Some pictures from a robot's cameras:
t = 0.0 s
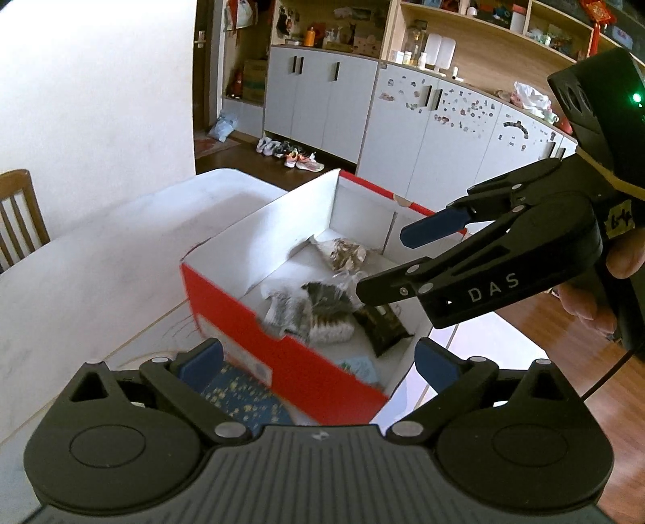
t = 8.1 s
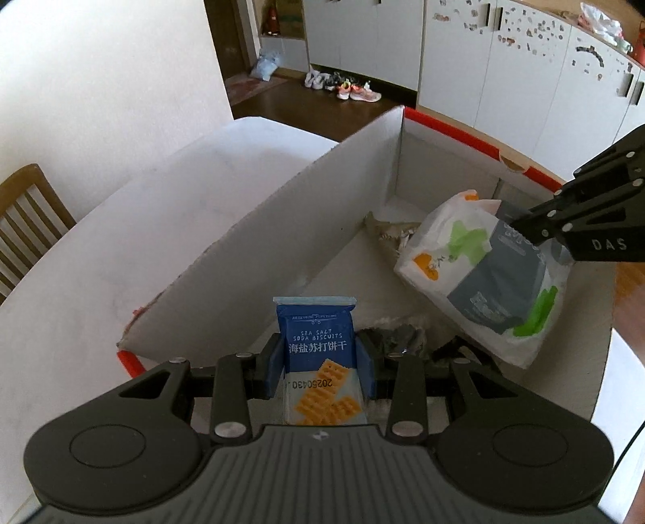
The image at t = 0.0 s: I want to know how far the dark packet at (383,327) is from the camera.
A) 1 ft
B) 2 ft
A
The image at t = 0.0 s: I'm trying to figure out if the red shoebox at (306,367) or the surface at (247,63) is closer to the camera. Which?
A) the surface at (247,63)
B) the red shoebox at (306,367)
B
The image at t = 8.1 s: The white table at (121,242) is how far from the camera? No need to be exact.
1 ft
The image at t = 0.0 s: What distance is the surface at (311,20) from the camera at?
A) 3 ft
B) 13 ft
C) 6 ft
C
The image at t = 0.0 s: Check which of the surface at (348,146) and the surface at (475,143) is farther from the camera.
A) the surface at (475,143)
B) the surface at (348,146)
B
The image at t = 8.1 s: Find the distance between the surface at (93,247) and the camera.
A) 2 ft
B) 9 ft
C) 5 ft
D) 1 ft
D
